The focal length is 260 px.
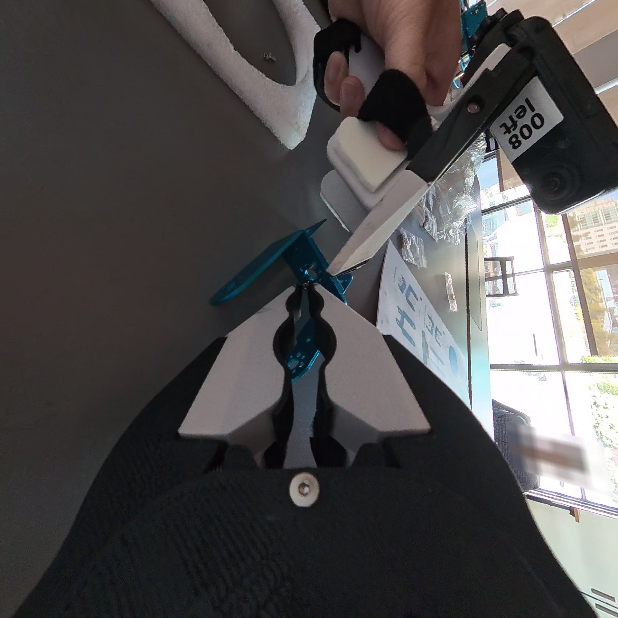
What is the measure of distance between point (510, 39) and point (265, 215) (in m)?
0.17

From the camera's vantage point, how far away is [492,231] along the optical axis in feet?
12.95

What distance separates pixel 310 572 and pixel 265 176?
17.8 cm

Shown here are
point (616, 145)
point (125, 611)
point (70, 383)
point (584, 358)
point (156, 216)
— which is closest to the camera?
point (125, 611)

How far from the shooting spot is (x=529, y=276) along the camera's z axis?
3280mm

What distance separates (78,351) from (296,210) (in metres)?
0.14

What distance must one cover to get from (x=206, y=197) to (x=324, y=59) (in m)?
0.12

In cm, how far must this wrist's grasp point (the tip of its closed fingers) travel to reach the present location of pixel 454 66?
16.4

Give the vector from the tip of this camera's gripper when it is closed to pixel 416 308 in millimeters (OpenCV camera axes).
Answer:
(129, 13, 156)

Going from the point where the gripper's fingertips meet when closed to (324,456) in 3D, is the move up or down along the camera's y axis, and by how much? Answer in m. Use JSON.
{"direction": "down", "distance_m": 0.108}

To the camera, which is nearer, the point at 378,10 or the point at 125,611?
the point at 125,611

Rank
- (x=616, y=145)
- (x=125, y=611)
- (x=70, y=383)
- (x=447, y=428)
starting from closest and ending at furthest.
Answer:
1. (x=125, y=611)
2. (x=447, y=428)
3. (x=70, y=383)
4. (x=616, y=145)

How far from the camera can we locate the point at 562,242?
318.7cm

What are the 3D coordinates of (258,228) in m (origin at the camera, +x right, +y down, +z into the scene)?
(-0.030, -0.048, 0.155)

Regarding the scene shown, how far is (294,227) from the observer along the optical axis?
178 millimetres

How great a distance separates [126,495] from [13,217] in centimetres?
9.3

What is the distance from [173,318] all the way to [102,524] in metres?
0.08

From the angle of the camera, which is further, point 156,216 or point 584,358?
point 584,358

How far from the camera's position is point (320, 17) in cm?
23.8

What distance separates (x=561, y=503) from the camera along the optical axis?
247.8 cm

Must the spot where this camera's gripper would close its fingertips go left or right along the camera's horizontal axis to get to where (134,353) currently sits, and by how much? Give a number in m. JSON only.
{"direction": "left", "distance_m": 0.067}

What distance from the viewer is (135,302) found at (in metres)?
0.10

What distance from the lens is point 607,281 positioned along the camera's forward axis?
274.0cm

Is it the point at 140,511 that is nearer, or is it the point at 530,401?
the point at 140,511

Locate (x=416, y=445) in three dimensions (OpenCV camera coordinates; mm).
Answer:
(25, 32, 61)

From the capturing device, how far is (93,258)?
9.6cm

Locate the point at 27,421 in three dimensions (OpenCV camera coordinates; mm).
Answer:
(-86, 34, 79)
